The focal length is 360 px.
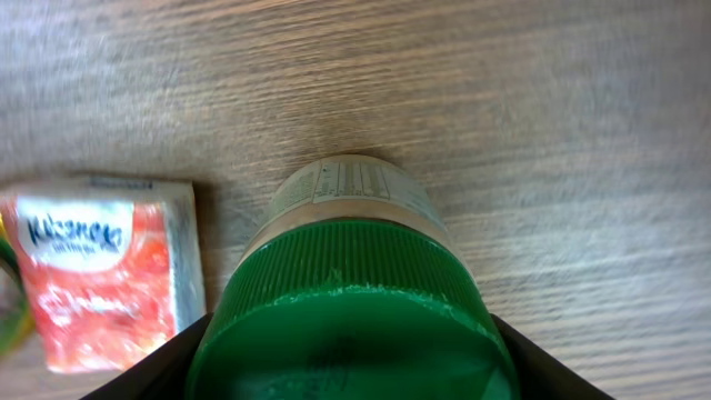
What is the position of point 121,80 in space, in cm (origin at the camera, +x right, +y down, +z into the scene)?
(-8.0, -4.1, 12.5)

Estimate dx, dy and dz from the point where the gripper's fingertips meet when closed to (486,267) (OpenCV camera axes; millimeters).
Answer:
(58, -5, 60)

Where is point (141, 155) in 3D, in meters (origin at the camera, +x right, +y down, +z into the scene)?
(-0.079, -0.016, 0.134)

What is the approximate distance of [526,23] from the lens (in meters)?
0.12

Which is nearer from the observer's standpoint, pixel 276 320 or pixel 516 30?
pixel 276 320

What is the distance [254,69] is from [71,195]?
0.239 ft

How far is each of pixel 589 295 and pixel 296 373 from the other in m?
0.15

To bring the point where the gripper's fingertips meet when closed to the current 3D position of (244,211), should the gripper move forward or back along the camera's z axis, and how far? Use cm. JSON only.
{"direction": "forward", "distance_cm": 4.9}

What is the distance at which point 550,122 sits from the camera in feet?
0.43

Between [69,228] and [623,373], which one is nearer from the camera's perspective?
[69,228]

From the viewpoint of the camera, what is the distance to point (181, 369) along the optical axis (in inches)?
2.63

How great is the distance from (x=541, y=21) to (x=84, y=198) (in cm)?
16.1

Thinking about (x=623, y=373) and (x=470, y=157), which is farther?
(x=623, y=373)

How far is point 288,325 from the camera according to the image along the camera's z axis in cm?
6.5

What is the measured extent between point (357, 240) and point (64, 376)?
189 mm

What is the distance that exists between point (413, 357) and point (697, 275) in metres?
0.17

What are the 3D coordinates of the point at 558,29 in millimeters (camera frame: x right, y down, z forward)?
(70, -57, 121)

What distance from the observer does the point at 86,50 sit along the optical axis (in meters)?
0.12

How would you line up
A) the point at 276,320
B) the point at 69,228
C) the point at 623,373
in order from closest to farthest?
the point at 276,320 → the point at 69,228 → the point at 623,373

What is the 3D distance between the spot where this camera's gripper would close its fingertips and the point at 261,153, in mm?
74

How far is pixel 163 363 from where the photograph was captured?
65 millimetres

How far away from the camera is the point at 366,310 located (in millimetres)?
65

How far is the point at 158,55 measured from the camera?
12.2cm

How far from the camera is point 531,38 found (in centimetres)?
12.2

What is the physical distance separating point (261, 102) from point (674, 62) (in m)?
0.15

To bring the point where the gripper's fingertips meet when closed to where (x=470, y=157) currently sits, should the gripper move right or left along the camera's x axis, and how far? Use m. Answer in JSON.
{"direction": "right", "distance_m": 0.045}

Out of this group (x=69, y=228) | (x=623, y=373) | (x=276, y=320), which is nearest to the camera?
(x=276, y=320)
